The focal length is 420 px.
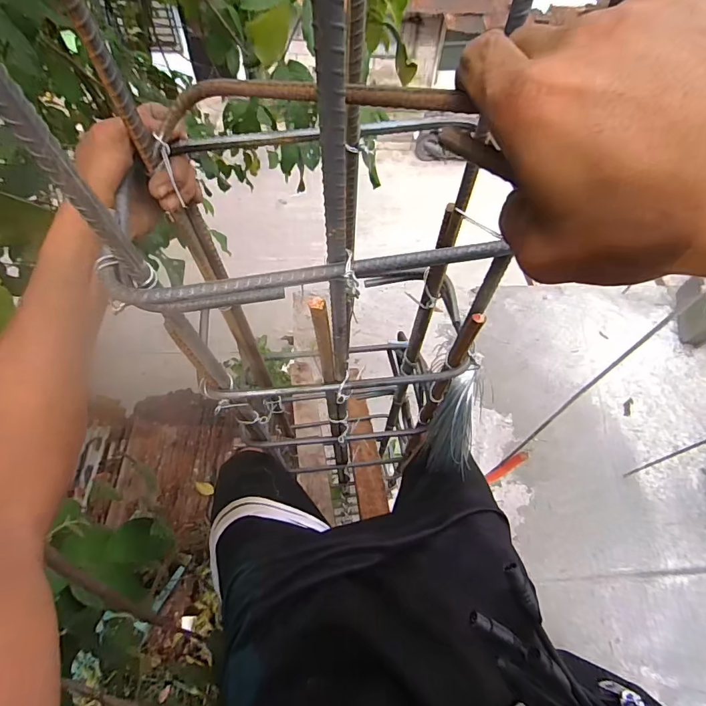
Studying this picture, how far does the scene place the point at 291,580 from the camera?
1.690 ft

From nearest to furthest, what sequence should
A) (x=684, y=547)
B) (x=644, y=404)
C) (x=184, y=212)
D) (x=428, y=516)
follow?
1. (x=184, y=212)
2. (x=428, y=516)
3. (x=684, y=547)
4. (x=644, y=404)

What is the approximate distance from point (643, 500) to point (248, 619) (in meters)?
2.054

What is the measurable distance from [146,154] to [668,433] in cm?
256.0

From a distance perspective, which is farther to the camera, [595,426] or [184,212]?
[595,426]

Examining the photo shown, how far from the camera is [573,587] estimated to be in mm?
1734

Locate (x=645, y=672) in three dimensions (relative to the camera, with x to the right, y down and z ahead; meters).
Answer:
(1.105, 1.208, 1.603)

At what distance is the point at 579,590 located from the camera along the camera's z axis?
1.729 meters

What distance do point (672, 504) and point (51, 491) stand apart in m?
2.390

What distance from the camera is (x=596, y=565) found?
177.0cm

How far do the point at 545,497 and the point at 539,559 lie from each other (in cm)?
26.3

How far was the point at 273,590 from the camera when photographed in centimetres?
50.9

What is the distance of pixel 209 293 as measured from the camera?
0.845 feet

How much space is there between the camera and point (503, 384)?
7.090ft

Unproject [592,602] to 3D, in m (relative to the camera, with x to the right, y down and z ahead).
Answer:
(0.963, 1.000, 1.705)

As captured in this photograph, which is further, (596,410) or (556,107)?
(596,410)

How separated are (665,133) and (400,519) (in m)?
0.572

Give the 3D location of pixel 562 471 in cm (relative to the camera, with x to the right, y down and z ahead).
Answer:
(95.4, 54.0, 193.3)

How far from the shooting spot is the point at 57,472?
0.279 meters

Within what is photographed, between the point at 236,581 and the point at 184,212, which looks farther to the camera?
the point at 236,581

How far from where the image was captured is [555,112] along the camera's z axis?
0.418 feet

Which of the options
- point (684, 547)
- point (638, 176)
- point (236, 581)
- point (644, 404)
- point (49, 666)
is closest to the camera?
point (638, 176)

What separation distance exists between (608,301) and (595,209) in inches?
109.43
